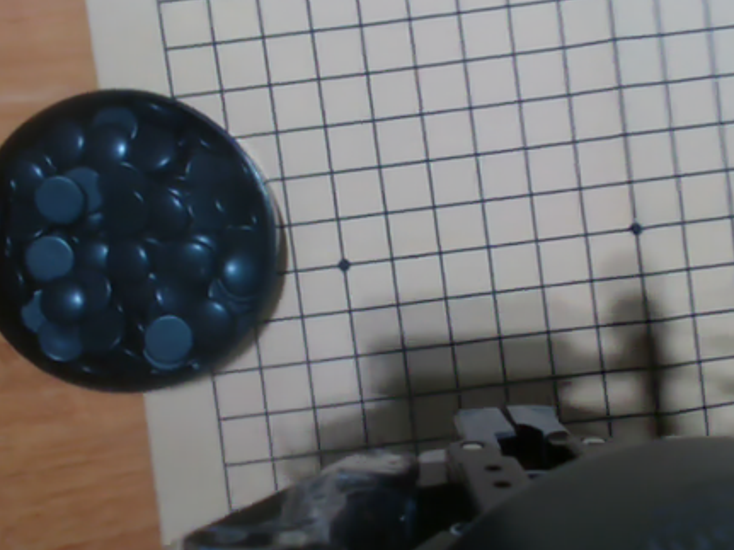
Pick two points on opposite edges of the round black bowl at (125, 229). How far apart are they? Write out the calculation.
Real size ≈ 13.1 cm
Opposite edges: (124, 91), (124, 390)
Size in the image = 390 - 91 = 299 px
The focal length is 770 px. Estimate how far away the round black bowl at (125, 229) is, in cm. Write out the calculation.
Depth = focal length × real size / size in the image = 770 × 13.1 / 299 = 33.7 cm
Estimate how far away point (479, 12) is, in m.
0.371
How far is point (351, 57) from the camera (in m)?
0.372
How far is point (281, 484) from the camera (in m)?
0.381
